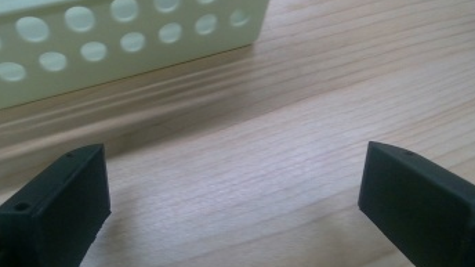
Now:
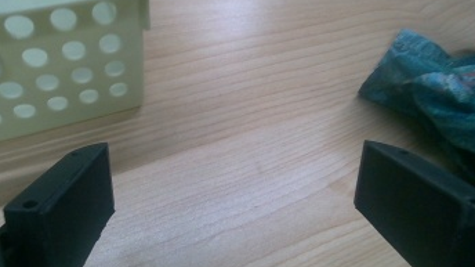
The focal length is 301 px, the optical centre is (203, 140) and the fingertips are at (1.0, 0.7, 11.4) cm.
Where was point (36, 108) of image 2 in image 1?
[144, 41]
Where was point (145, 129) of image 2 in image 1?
[265, 70]
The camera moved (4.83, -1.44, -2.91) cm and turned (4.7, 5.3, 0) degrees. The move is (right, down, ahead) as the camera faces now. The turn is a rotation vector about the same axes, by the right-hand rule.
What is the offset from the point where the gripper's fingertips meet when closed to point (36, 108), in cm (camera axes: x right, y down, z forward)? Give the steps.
Same point in image 1: (144, 41)
Lens distortion: small
Without the rotation = (144, 41) rotated by (-4.7, -5.3, 0) degrees = (116, 66)
Shift in x = 116 - 36 = 80 px
Pixels from centre = 116 - 203 = -87 px
Depth = (focal length * move right - pixels from centre * move ahead) / shift = (301 * 4.83 - (-87) * (-2.91)) / 80 = (1453.83 - 253.17) / 80 = 1200.66 / 80 = 15.0 cm
Right of the camera = (x - centre x) * depth / focal length = (36 - 203) * 15.0 / 301 = -8.3 cm
Down from the camera = (y - centre y) * depth / focal length = (108 - 140) * 15.0 / 301 = -1.6 cm
From the fingertips = (right, down, depth) - fingertips = (-8.3, -1.6, 15.0) - (1.0, 0.7, 11.4) = (-9.3, -2.3, 3.6) cm
Would the fingertips close on that exact spot? no
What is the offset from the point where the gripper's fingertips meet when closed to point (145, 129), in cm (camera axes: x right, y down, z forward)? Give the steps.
Same point in image 1: (265, 70)
Lens distortion: small
Without the rotation = (265, 70) rotated by (-4.7, -5.3, 0) degrees = (236, 96)
Shift in x = 236 - 145 = 91 px
Pixels from centre = 236 - 203 = 33 px
Depth = (focal length * move right - pixels from centre * move ahead) / shift = (301 * 4.83 - 33 * (-2.91)) / 91 = (1453.83 - (-96.03)) / 91 = 1549.86 / 91 = 17.0 cm
Right of the camera = (x - centre x) * depth / focal length = (145 - 203) * 17.0 / 301 = -3.3 cm
Down from the camera = (y - centre y) * depth / focal length = (129 - 140) * 17.0 / 301 = -0.6 cm
From the fingertips = (right, down, depth) - fingertips = (-3.3, -0.6, 17.0) - (1.0, 0.7, 11.4) = (-4.3, -1.3, 5.6) cm
Would the fingertips close on that exact spot? no
